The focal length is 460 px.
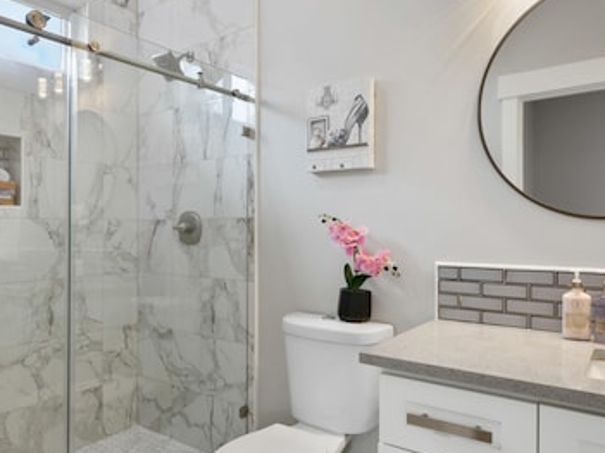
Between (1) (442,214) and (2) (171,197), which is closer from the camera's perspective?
(1) (442,214)

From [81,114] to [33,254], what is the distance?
711 millimetres

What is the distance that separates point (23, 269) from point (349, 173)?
1.55 metres

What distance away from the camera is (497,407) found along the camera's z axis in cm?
98

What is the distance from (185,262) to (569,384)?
69.6 inches

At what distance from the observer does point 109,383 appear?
2.30 metres

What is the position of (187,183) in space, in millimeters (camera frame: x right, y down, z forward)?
(-579, -212, 2302)

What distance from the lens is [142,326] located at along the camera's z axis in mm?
2346

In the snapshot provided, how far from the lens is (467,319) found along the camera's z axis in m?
1.56

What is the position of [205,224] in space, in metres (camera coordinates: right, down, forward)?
(-0.47, -0.01, 2.25)

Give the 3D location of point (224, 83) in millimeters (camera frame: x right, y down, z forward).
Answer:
(-372, -676, 2206)

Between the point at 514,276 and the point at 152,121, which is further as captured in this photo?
the point at 152,121

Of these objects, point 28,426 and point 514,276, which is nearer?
point 514,276

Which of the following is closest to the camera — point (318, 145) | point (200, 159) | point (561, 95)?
point (561, 95)

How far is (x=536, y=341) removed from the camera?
51.2 inches

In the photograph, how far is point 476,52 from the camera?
1.59 meters

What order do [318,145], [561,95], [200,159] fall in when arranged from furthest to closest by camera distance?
[200,159]
[318,145]
[561,95]

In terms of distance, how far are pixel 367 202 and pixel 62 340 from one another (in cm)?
148

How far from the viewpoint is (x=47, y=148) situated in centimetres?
218

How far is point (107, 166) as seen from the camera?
2162mm

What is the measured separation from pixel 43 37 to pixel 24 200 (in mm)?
779

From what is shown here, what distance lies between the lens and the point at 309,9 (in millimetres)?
1995

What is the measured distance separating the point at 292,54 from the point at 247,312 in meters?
1.19
